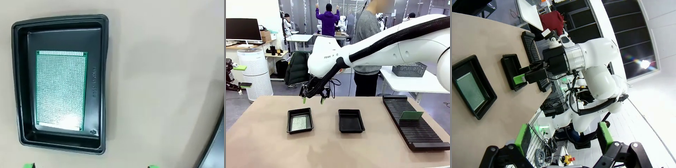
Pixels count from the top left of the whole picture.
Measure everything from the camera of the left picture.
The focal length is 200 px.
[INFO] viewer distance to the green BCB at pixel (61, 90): 0.301 meters
